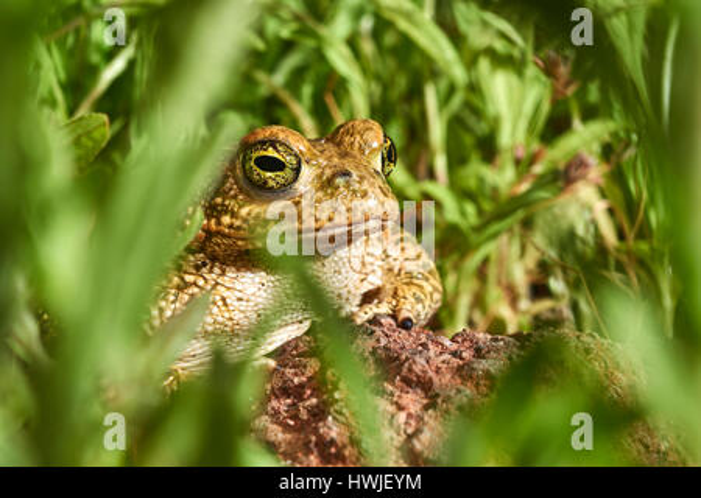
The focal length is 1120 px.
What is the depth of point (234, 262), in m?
0.211
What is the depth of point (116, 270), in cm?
11.7
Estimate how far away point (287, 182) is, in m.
0.202
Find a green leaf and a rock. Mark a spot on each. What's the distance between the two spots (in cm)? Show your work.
Green leaf: at (88, 137), depth ≈ 18.4 cm
Rock: at (432, 391), depth ≈ 16.8 cm
Gap across the image ≈ 6.9 cm
Depth gap = 18.4 - 16.8 = 1.6 cm
Straight-line distance = √(gap across the image² + depth gap²) = √(6.9² + 1.6²) = 7.1 cm
